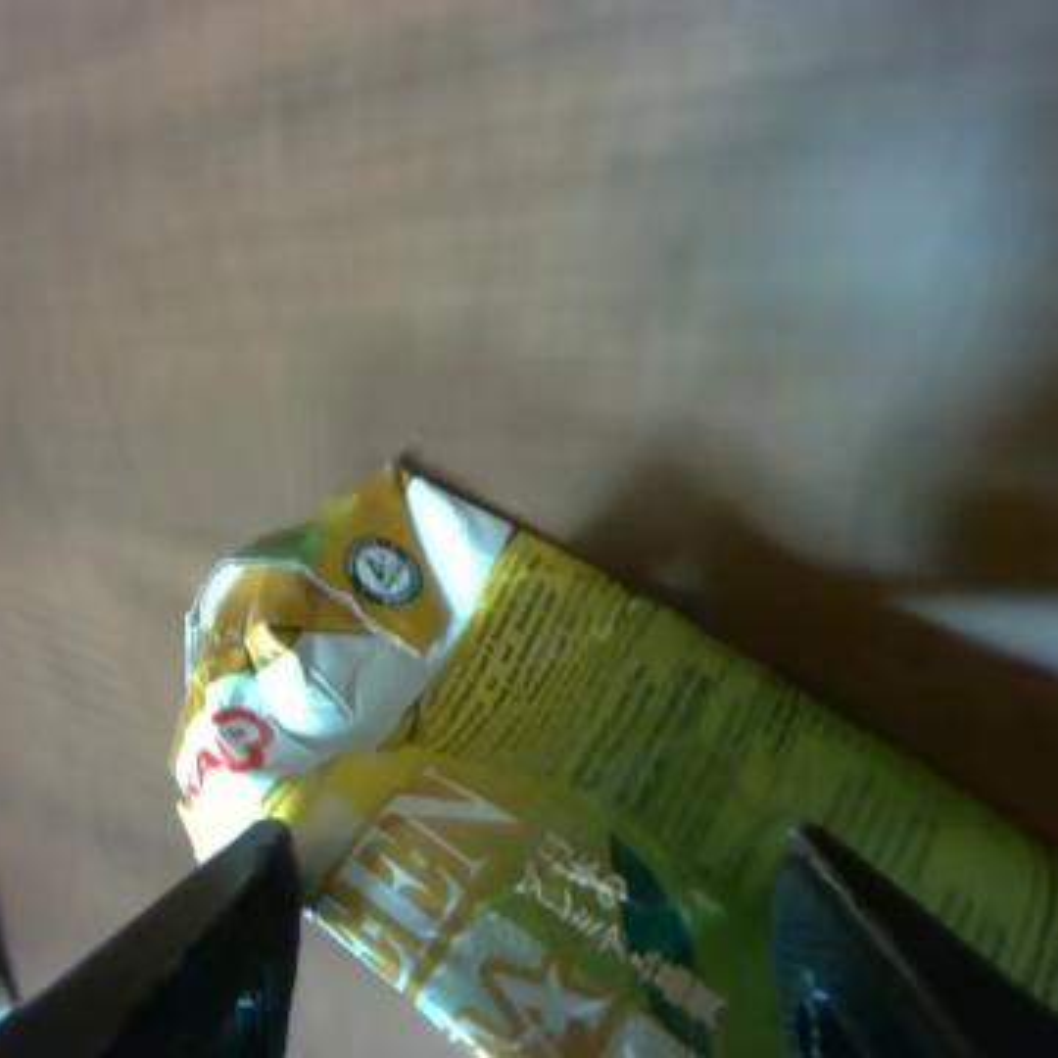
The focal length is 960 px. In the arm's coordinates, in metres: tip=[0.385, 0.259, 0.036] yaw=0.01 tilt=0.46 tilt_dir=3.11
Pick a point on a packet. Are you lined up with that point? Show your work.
Packet: pixel (545, 774)
Going straight down, the gripper lands at: (553, 840)
Error right in the picture ~ -0.005 m
Error up in the picture ~ 0.001 m
Picture right, in the arm's axes = (cos(yaw), sin(yaw)) = (cos(0.01), sin(0.01)) = (1.000, 0.010)
Picture up, in the arm's axes = (-sin(yaw), cos(yaw)) = (-0.010, 1.000)
Move = error right * picture right + error up * picture up = -0.005 * (1.000, 0.010) + 0.001 * (-0.010, 1.000) = (-0.005, 0.001) m
New position = tip + move = (0.385, 0.259) + (-0.005, 0.001) = (0.380, 0.260) m
Length of the move = sqrt((-0.005)**2 + 0.001**2) = 0.005 m
Lined up (within 0.02 m)? 0.005 < 0.02, so yes
